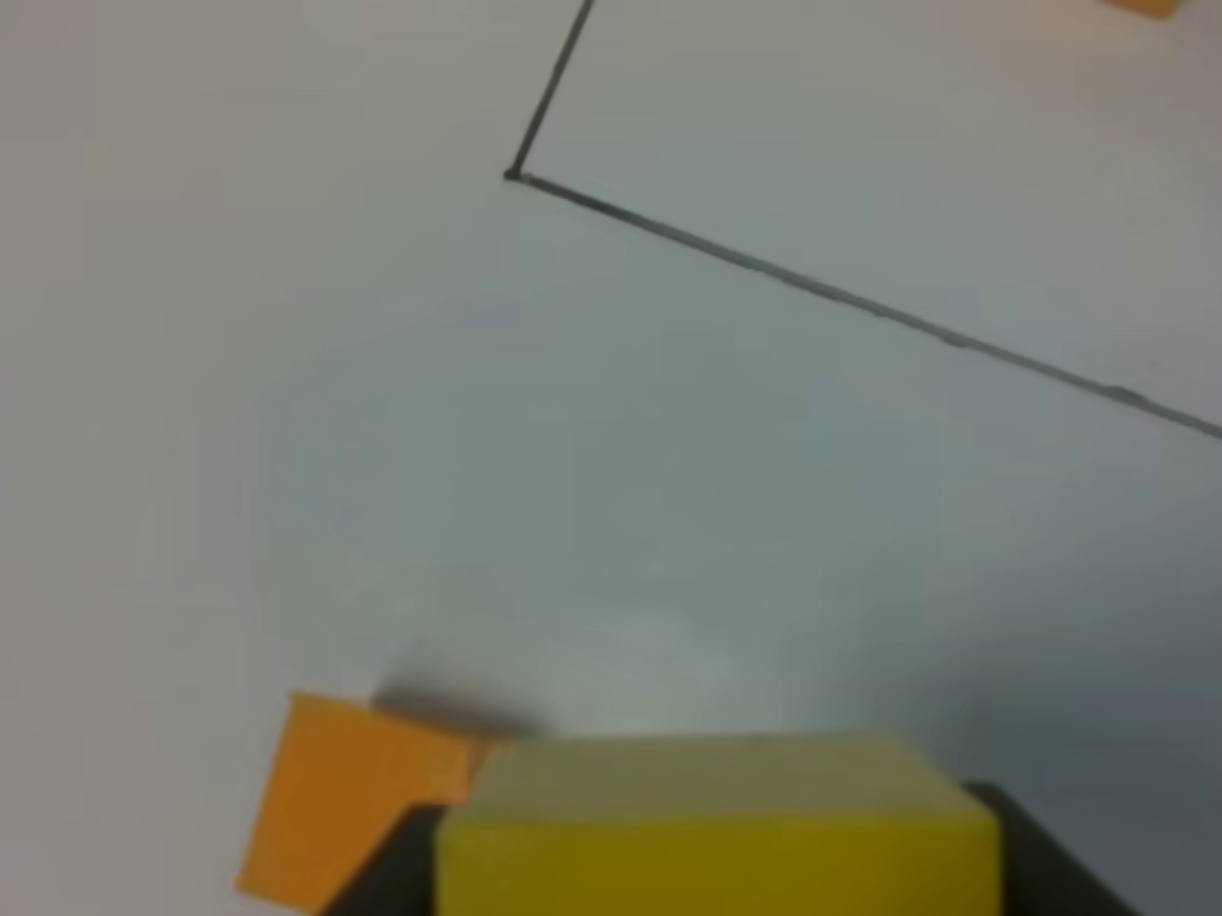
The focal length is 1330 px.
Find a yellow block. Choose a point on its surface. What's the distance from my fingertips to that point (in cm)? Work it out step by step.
Where the fingertips would meet: pixel (674, 857), depth ≈ 12.0 cm
Yellow block: pixel (709, 890), depth ≈ 9.1 cm
Ahead = object depth - fingertip depth = 9.1 - 12.0 = -2.9 cm
Right of the fingertips ≈ 0.2 cm
Down from the fingertips ≈ -0.5 cm
Distance = √(ahead² + right² + down²) = √((-2.9)² + 0.2² + (-0.5)²) = 2.9 cm
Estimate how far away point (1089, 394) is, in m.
0.28
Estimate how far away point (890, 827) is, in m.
0.09
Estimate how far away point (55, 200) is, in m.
0.35
